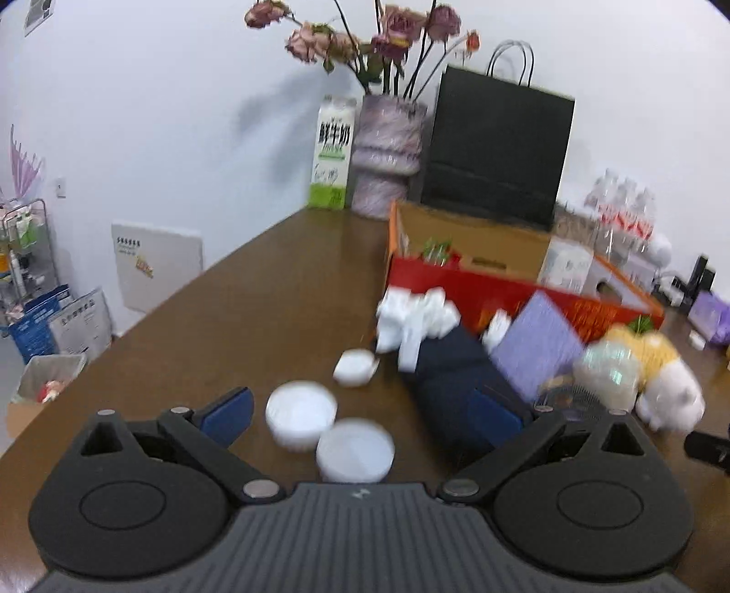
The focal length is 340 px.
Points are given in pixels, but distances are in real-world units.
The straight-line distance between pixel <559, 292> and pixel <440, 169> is 0.396 m.
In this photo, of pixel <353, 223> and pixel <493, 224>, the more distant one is pixel <353, 223>.
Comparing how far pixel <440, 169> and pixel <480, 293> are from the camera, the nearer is pixel <480, 293>.
